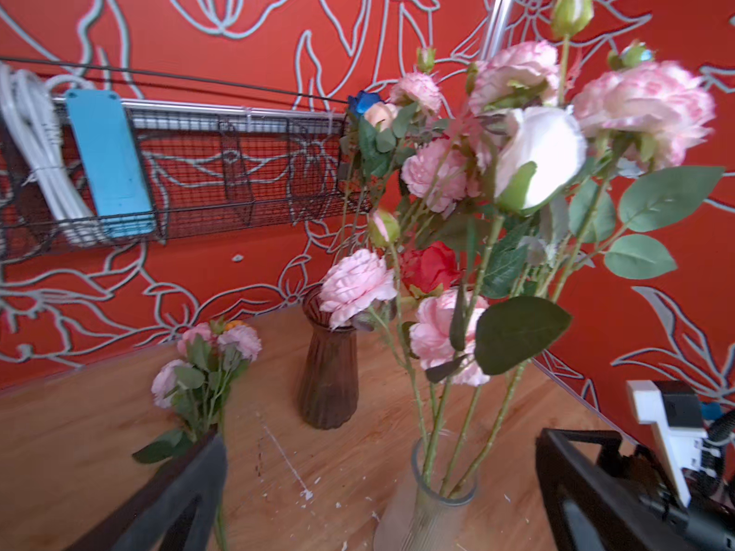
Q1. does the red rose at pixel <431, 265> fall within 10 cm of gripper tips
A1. No

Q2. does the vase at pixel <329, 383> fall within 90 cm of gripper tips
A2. Yes

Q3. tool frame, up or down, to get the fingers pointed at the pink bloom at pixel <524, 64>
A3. Up

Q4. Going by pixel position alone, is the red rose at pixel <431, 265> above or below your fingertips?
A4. Above

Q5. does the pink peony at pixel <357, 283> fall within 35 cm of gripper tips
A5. Yes

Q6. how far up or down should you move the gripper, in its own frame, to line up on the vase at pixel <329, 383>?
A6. Down by 27.1 cm

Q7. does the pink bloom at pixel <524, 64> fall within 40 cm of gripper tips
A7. Yes

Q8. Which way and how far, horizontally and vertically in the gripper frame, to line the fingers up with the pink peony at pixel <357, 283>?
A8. Left by 1.5 cm, then down by 4.2 cm

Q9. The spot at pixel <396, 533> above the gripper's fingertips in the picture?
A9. No

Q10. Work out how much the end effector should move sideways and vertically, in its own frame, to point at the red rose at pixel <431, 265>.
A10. Right by 6.0 cm, then down by 5.8 cm

